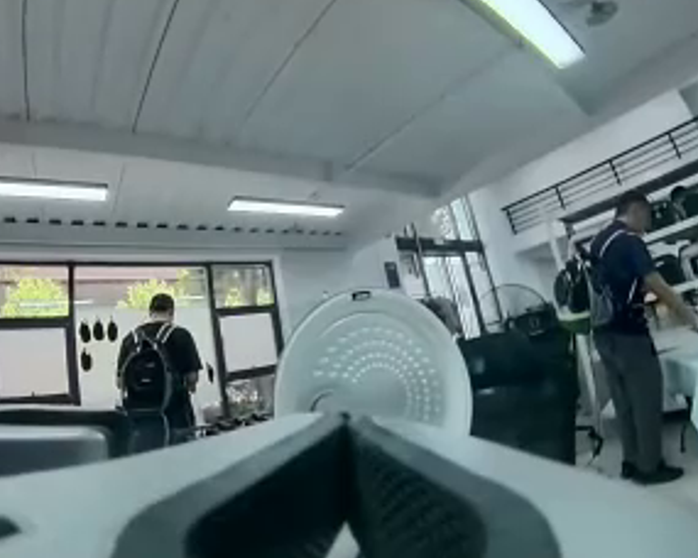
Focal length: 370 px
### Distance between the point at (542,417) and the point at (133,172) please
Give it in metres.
3.24 m

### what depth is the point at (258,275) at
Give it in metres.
4.82 m

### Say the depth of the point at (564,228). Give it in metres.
3.21 m

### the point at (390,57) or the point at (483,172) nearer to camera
The point at (390,57)

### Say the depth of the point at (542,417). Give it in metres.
1.06 m

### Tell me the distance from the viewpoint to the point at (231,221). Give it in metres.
4.27 m

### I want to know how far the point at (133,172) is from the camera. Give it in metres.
2.77 m

